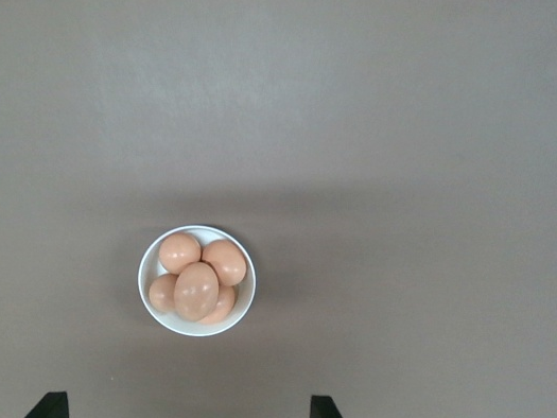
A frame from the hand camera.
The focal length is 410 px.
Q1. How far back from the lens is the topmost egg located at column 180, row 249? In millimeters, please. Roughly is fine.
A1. The camera is 404 mm from the topmost egg located at column 180, row 249.

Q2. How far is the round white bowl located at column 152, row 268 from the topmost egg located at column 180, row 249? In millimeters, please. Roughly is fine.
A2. Roughly 46 mm in a straight line.

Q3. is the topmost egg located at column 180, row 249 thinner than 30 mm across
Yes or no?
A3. No.

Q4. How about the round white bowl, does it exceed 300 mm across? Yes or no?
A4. No.

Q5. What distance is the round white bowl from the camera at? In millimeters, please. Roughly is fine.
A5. The depth is 431 mm.

